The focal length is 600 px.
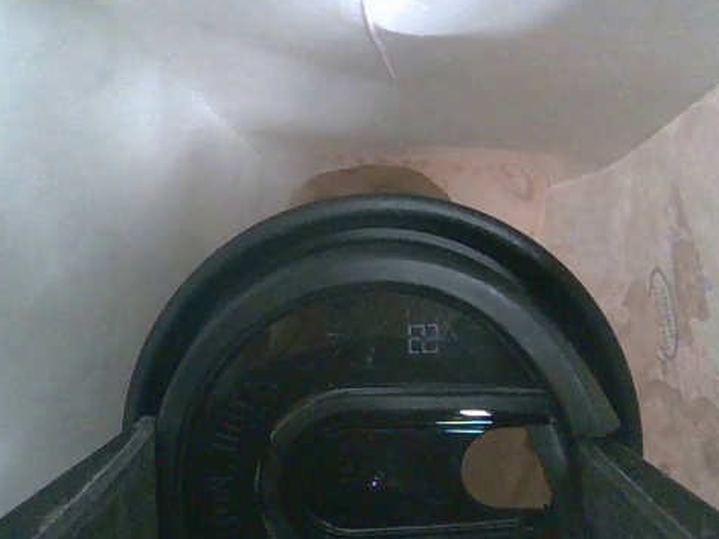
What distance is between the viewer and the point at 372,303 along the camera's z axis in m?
0.10

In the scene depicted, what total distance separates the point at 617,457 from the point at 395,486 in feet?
0.11

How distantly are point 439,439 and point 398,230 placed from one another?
0.04 metres

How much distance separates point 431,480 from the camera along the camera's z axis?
9.6 cm

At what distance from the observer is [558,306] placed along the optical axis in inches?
4.15

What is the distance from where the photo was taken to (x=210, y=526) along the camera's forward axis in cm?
9.3

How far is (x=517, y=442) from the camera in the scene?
0.311 ft

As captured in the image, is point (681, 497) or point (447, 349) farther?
point (447, 349)

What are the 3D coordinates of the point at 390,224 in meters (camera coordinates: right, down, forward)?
(0.005, -0.008, 0.103)

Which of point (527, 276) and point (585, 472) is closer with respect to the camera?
point (585, 472)

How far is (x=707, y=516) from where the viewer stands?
0.07m

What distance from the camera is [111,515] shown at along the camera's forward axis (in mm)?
66

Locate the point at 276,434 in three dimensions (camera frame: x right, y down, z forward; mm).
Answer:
(-13, 25, 91)

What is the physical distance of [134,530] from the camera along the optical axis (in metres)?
0.07

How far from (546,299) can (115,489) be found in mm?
74

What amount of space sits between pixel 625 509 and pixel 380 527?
0.130 feet

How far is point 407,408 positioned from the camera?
92mm

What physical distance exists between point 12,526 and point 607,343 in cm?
9.1

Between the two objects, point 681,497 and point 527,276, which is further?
point 527,276

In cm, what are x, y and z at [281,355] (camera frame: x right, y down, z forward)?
(-1.2, 1.4, 9.4)

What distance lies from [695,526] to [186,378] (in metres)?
0.07
